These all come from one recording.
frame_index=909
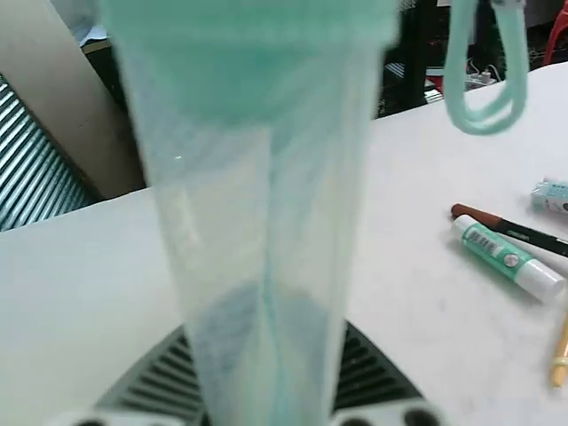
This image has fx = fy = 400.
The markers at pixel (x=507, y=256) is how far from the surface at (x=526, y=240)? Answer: It's about 1.0 inches.
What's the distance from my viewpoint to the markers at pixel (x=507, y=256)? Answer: 10.0 inches, roughly.
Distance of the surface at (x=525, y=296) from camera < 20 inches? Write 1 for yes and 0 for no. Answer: 1
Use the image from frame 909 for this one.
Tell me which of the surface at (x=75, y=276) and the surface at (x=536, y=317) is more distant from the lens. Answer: My answer is the surface at (x=75, y=276).
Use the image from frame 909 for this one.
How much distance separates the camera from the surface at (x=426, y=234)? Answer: That's 11.4 inches.
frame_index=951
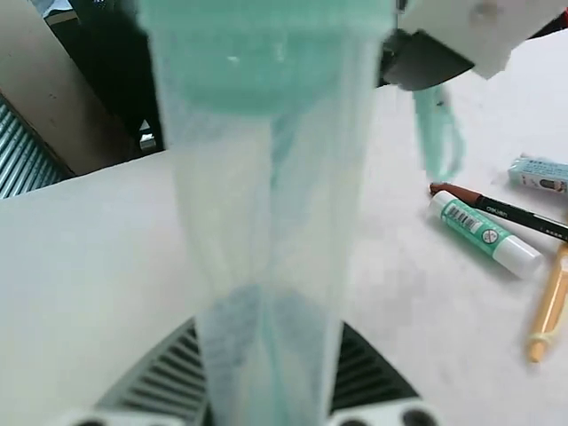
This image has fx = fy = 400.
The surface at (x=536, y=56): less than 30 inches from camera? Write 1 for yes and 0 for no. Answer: 1
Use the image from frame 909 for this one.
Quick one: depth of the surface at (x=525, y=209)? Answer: 11.6 inches from the camera.
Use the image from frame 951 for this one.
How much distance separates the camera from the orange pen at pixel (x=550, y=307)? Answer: The camera is 8.6 inches from the orange pen at pixel (x=550, y=307).
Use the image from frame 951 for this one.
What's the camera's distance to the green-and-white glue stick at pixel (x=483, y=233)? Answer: It's about 9.9 inches away.
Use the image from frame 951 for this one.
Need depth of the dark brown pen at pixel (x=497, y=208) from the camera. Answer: It's 10.6 inches away.
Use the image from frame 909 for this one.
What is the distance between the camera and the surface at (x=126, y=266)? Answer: Approximately 12.9 inches.
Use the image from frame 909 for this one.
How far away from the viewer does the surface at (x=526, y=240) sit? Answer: The depth is 10.5 inches.
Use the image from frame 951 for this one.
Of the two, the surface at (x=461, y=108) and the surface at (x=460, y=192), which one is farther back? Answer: The surface at (x=461, y=108) is the more distant one.
